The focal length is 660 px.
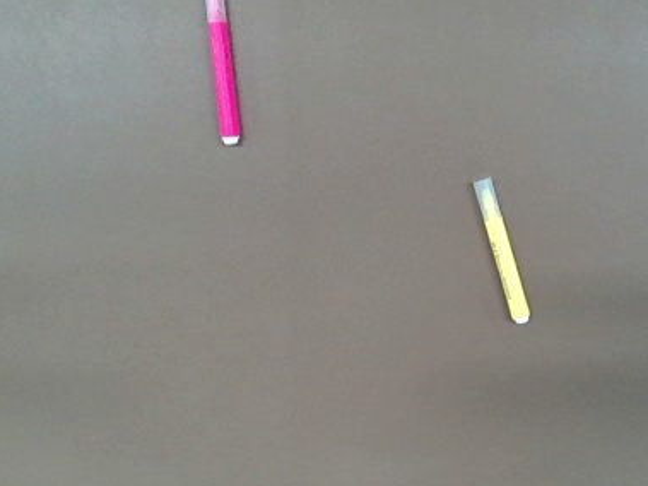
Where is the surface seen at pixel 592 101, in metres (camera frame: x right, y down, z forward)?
(0.226, -0.118, 0.550)

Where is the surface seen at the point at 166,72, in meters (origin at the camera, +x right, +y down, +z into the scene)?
(-0.132, -0.143, 0.573)

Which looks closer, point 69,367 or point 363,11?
point 363,11

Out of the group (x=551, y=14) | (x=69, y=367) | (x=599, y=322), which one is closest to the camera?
(x=551, y=14)

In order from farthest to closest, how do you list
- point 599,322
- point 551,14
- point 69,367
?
point 69,367, point 599,322, point 551,14

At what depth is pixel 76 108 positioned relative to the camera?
0.583m

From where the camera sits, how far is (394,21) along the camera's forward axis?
55.2cm

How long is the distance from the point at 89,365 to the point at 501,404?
38.5cm

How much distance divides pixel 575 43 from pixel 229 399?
435 mm

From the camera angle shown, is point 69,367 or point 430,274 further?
point 69,367

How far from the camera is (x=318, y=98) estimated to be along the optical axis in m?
0.567

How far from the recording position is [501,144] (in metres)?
0.561

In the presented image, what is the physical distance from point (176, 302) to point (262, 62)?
224 millimetres

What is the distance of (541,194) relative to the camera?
566mm

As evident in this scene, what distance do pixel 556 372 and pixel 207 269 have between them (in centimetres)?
33.0

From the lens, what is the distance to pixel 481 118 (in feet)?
1.835

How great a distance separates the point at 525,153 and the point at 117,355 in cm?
41.0

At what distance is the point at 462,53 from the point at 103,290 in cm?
37.7

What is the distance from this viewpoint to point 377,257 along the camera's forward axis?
0.585 meters

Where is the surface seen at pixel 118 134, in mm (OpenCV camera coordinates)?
(-177, -93, 584)

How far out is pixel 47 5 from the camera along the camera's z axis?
1.872 feet

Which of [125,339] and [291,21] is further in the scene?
[125,339]

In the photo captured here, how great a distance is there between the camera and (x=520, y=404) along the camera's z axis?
59.8cm
